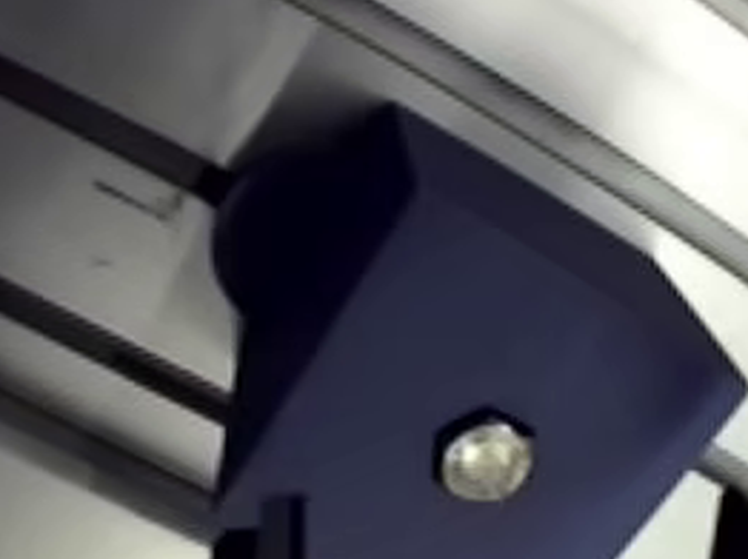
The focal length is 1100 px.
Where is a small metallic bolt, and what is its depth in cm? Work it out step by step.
Location: (486, 460)
Edges: (441, 457), (532, 457)
Size in the image = 532 - 441 = 91 px
True size ≈ 1.7 cm
Depth = focal length * true size / size in the image = 1100 * 1.7 / 91 = 20.5 cm
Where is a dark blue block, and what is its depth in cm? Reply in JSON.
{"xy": [446, 303], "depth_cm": 18.5}
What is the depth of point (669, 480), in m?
0.202
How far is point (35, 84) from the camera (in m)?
0.240
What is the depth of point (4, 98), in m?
0.239
